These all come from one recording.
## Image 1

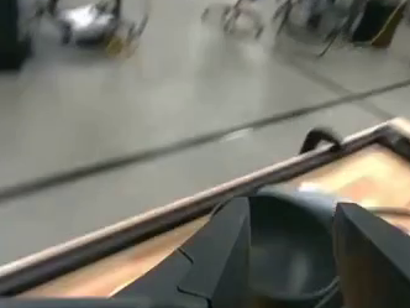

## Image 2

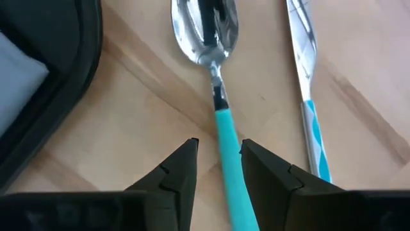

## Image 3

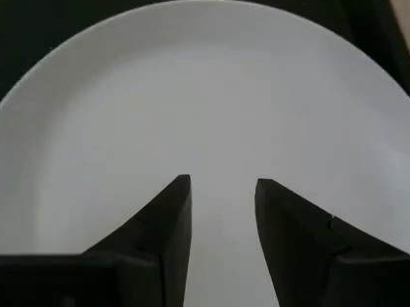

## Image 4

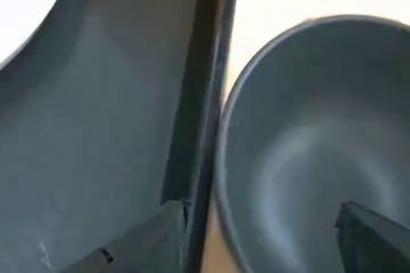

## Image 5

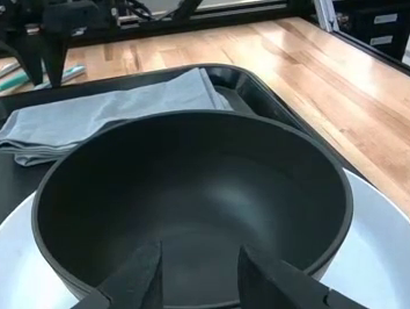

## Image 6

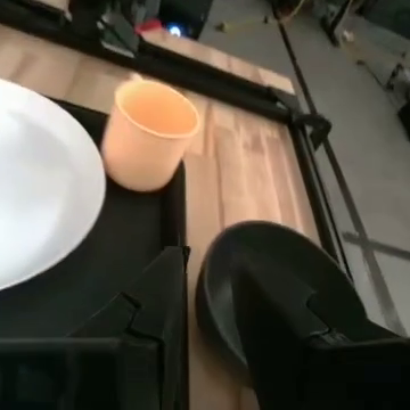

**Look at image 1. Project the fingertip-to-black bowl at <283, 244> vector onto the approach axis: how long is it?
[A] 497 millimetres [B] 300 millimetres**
B

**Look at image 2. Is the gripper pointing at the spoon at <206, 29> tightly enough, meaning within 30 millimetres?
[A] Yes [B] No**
B

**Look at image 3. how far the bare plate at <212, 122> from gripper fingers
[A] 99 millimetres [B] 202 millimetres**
A

